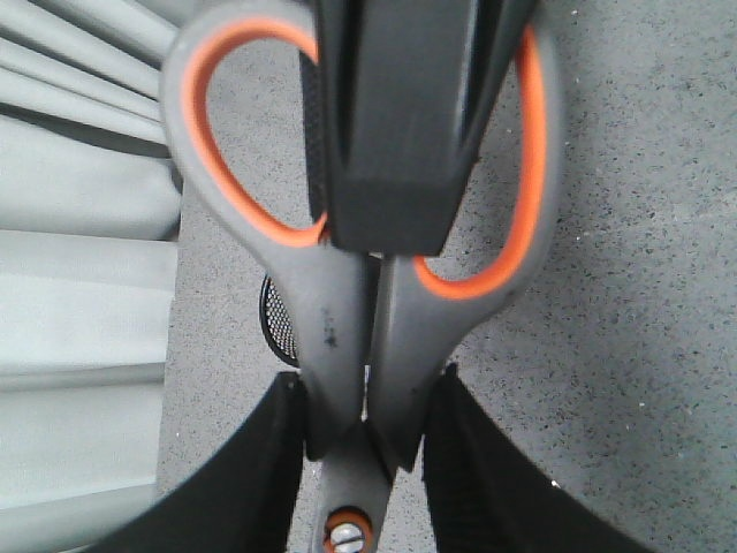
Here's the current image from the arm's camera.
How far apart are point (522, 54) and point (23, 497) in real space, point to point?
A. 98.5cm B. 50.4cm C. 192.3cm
B. 50.4cm
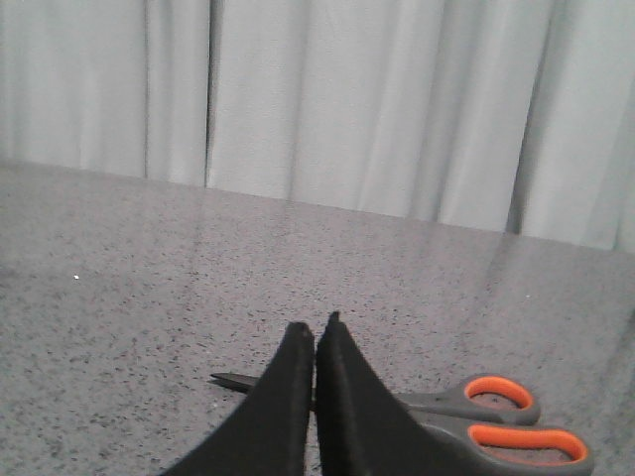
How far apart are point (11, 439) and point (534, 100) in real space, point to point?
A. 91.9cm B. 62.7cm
B. 62.7cm
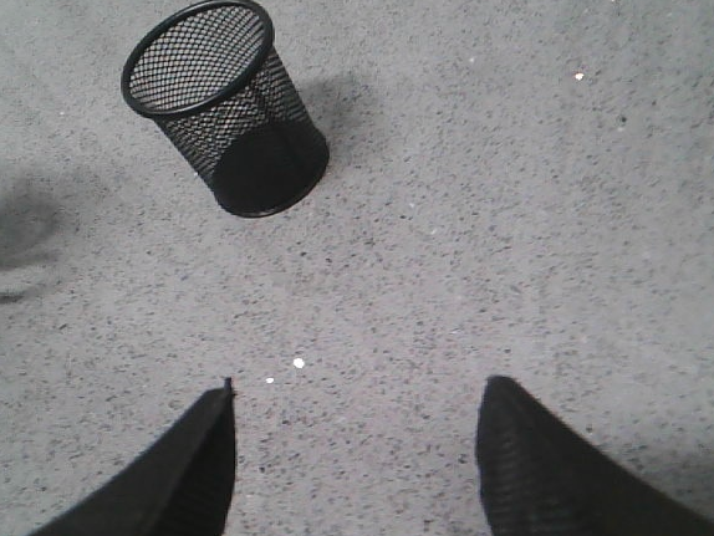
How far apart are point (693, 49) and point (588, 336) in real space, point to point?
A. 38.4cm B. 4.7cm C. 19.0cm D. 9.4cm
C. 19.0cm
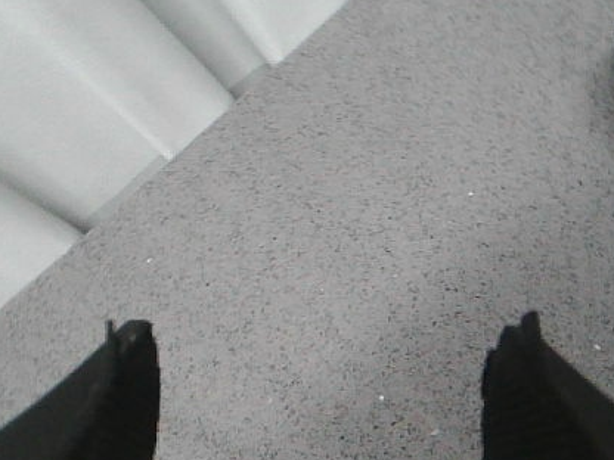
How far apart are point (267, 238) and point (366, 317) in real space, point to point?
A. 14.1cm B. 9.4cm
B. 9.4cm
